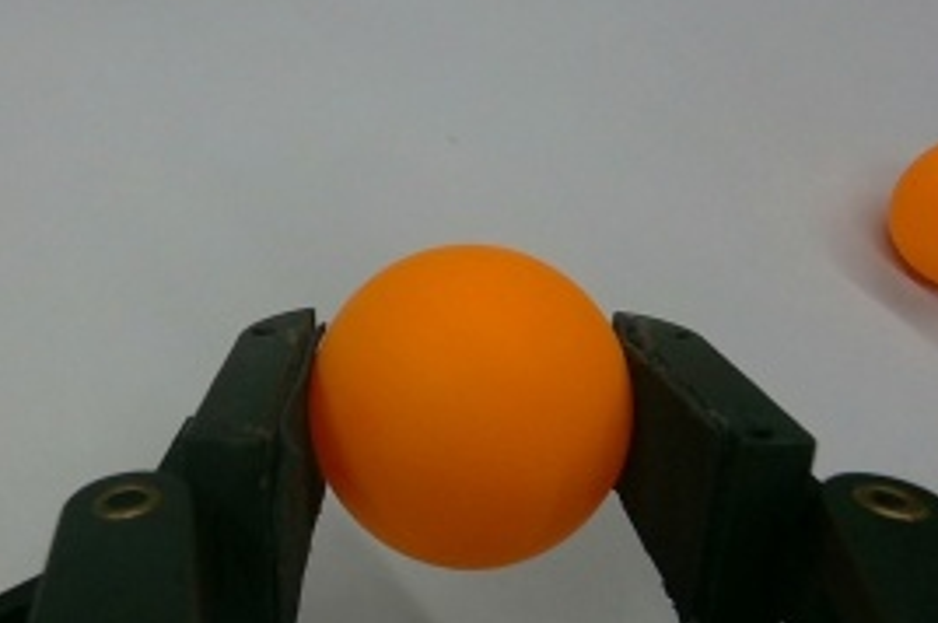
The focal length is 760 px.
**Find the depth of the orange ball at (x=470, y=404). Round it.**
about 7 cm

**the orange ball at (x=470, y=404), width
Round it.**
about 3 cm

